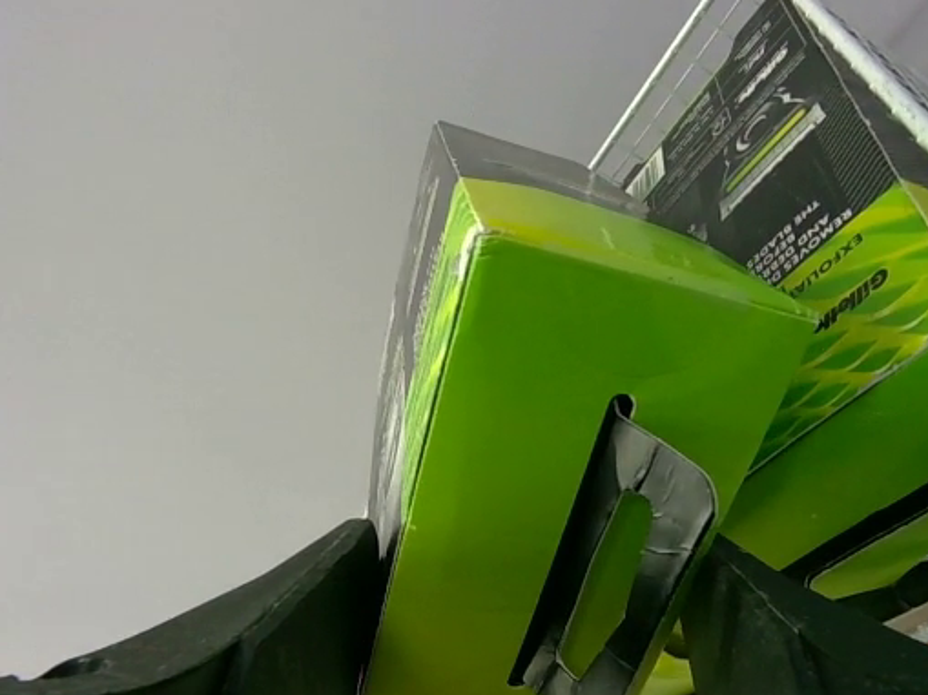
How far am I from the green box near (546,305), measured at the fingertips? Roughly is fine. Around 0.06 metres.
